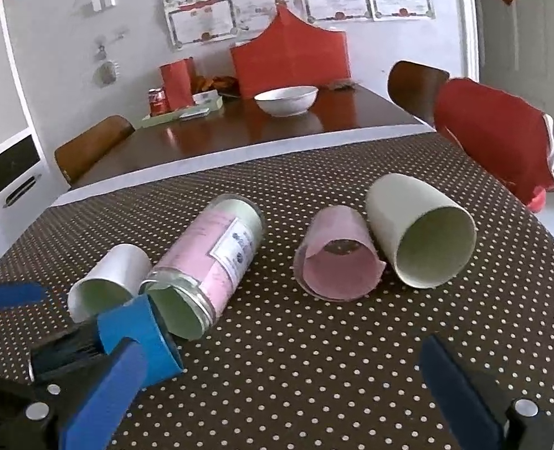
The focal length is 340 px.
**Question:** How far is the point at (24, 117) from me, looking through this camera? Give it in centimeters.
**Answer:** Looks like 129.8 centimeters.

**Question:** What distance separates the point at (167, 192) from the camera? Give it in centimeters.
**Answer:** About 55.2 centimeters from the camera.

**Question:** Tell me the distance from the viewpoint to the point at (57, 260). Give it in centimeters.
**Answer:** Looks like 42.8 centimeters.

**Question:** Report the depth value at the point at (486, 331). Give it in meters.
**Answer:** About 0.220 meters from the camera.

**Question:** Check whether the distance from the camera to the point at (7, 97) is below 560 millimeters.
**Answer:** no

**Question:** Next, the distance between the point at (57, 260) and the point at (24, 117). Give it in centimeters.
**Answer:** Best guess: 140.9 centimeters.

